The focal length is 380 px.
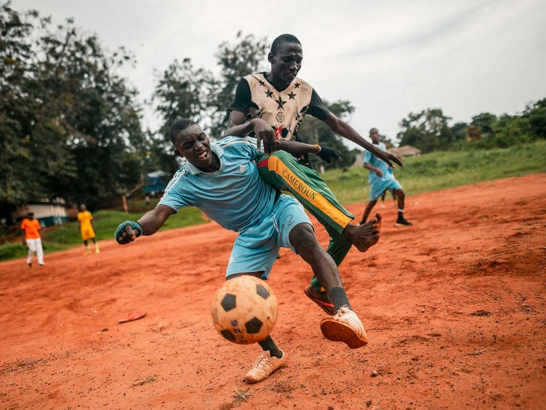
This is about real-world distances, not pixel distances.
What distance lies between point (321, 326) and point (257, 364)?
1.05 m

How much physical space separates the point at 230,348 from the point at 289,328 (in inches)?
25.9

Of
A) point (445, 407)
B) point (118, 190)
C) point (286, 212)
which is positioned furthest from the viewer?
point (118, 190)

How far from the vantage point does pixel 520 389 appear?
6.97ft

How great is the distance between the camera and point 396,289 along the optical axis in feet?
14.6

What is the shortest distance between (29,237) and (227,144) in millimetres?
11891

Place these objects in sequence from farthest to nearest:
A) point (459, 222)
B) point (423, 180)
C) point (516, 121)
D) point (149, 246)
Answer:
1. point (516, 121)
2. point (423, 180)
3. point (149, 246)
4. point (459, 222)

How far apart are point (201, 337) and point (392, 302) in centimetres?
216

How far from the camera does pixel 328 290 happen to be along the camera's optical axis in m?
2.49

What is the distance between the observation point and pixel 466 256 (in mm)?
4915

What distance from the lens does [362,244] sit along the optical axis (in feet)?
8.25

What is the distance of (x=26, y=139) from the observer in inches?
722

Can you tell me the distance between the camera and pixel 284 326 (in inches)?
163

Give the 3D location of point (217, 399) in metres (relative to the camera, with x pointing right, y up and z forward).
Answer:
(-0.41, -1.42, 2.75)

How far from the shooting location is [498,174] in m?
17.1

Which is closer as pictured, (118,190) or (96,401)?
(96,401)

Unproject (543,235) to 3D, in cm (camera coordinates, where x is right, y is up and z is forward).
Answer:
(350, -39, 495)

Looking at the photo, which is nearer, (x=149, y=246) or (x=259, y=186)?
(x=259, y=186)

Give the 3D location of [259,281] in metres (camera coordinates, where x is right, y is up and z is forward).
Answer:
(-0.10, -0.52, 2.59)

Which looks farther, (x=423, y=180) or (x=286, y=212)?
(x=423, y=180)

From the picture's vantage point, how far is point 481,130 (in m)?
34.8

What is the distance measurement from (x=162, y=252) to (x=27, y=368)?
745cm

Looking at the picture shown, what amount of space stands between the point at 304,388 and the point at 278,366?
45cm
